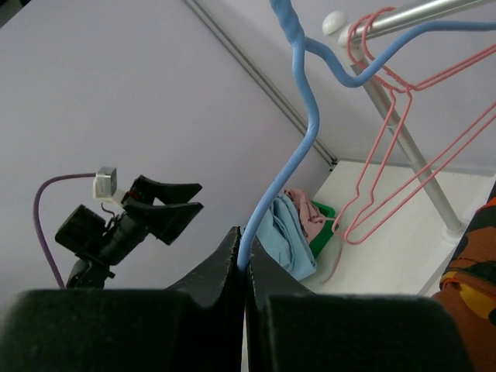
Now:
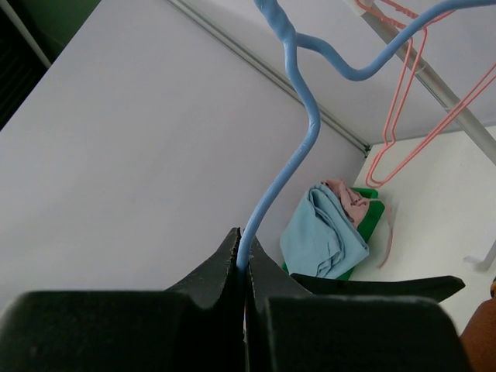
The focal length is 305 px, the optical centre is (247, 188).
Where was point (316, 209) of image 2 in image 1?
[275, 218]
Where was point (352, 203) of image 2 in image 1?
[309, 219]
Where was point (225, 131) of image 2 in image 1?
[198, 122]
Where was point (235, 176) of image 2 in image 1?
[202, 169]
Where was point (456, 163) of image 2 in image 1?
[409, 201]
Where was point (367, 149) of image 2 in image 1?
[334, 162]
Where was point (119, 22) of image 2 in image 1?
out of view
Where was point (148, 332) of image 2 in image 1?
on the gripper
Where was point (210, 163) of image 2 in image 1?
[178, 152]
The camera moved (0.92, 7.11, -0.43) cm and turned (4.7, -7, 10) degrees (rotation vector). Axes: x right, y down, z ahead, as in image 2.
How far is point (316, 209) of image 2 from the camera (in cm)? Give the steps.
In image 1: (275, 218)
Lens distortion: small
Without the rotation = (275, 218) rotated by (-4.7, 7, -10) degrees = (321, 235)
Parallax in y = 235 - 209 = 26 px
Pixels from centre = 235 - 188 = 47 px
Depth = (focal length * move down - pixels from centre * move ahead) / parallax = (305 * 7.11 - 47 * (-0.43)) / 26 = (2168.55 - (-20.21)) / 26 = 2188.76 / 26 = 84.2 cm
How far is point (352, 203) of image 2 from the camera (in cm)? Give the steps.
In image 1: (309, 219)
Lens distortion: small
Without the rotation = (309, 219) rotated by (-4.7, 7, -10) degrees = (357, 231)
Parallax in y = 231 - 203 = 28 px
Pixels from centre = 231 - 188 = 43 px
Depth = (focal length * move down - pixels from centre * move ahead) / parallax = (305 * 7.11 - 43 * (-0.43)) / 28 = (2168.55 - (-18.49)) / 28 = 2187.04 / 28 = 78.1 cm
